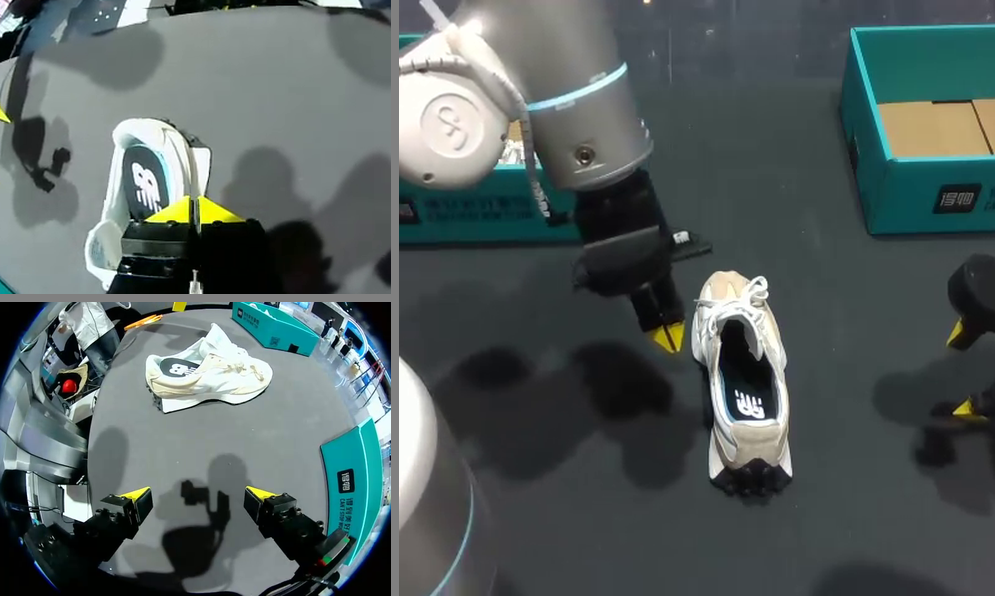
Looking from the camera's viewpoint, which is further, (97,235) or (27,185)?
(27,185)

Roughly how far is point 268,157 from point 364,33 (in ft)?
0.839

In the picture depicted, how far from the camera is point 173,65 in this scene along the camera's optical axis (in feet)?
1.148

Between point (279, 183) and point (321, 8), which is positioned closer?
point (279, 183)

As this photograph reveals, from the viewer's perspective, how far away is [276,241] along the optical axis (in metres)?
0.253

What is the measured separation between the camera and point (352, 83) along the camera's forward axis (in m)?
0.264

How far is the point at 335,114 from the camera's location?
0.866 ft

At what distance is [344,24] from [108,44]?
42.8cm

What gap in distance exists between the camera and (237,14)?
1.118 ft

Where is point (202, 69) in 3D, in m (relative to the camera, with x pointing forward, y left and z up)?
(0.334, -0.010, 0.113)

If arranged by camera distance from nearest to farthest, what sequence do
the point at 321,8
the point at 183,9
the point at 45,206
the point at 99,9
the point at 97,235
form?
1. the point at 97,235
2. the point at 321,8
3. the point at 45,206
4. the point at 183,9
5. the point at 99,9

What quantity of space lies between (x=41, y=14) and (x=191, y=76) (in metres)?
2.839

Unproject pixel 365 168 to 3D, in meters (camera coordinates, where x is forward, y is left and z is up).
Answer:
(0.238, -0.209, -0.035)

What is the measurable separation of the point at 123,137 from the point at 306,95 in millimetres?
230

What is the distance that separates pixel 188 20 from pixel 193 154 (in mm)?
242

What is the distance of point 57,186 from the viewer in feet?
1.187

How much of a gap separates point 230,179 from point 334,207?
0.439 feet

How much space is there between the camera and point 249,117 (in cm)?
29.7

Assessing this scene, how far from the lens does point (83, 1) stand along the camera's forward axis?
5.808ft

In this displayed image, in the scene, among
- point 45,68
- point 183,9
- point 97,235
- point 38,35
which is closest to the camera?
point 97,235

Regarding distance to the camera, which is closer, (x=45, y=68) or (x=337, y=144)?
(x=337, y=144)

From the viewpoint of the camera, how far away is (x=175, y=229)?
90mm

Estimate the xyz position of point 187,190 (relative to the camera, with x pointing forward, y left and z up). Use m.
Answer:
(0.226, 0.008, -0.042)
